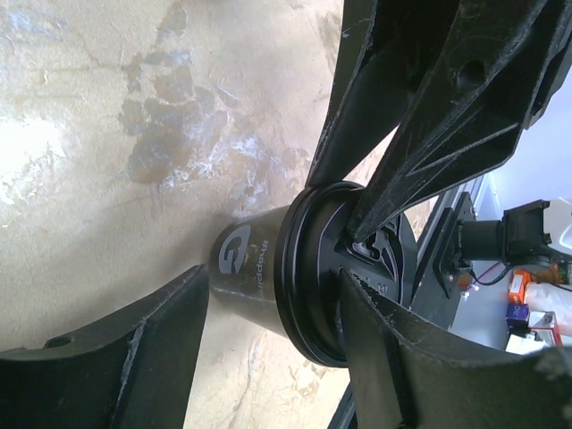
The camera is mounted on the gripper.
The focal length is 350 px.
[request] What is the depth value of the spot at x=428, y=48? Report lengths in cm. Round it. Number only.
[reply] 14
[request] Give me the depth of the spot at x=5, y=263. Report lengths in cm. Round it. Number only.
[reply] 15
[request] Depth comparison between the spot at x=447, y=349 and the spot at x=434, y=203: which is farther?
[reply] spot at x=434, y=203
[request] Measure how far the spot at x=328, y=340 and the spot at x=270, y=406 are from each other. Report lengths in cm. Round it. Number only.
[reply] 15
[request] For this image, determine the depth of the spot at x=328, y=340. Report lengths in cm. Round it. Number only.
[reply] 14
[request] Could you estimate how far the spot at x=270, y=406 is from the camera? Report lengths in cm. Round it. Number only.
[reply] 26
[request] Depth reading at the spot at x=298, y=101? Report lengths in cm. Round it. Number only.
[reply] 30
[request] Report the point-to-point distance between the spot at x=298, y=101 and the spot at x=428, y=48. Report lengths in cm. Round it. Number only.
[reply] 17
